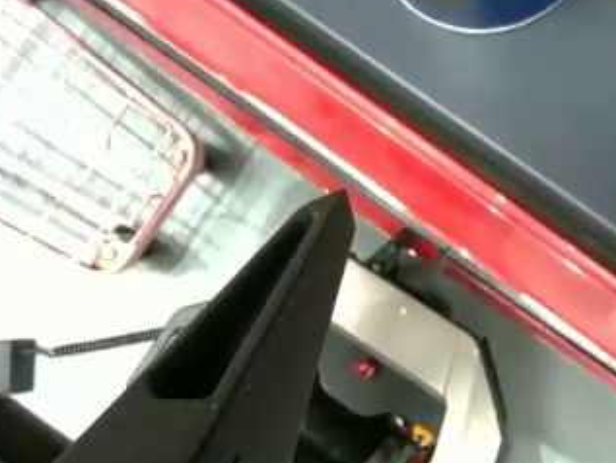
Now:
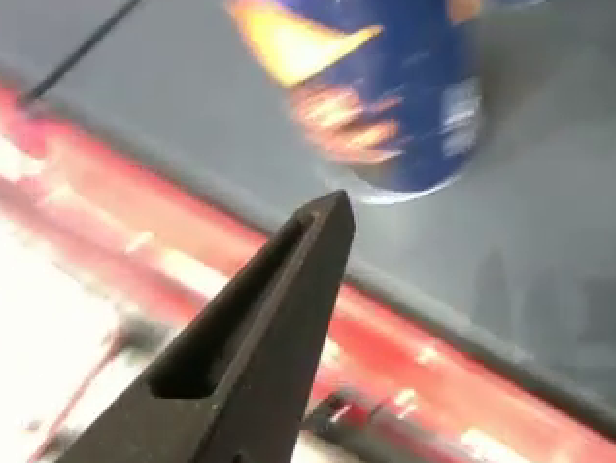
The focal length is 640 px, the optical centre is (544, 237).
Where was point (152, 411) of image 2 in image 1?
on the gripper
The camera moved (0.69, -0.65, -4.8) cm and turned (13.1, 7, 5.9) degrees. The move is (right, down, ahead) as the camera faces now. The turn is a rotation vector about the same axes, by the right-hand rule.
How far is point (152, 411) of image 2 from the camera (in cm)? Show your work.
In image 1: it moves with the camera, so can't triangulate
Estimated depth ≈ 7.3 cm
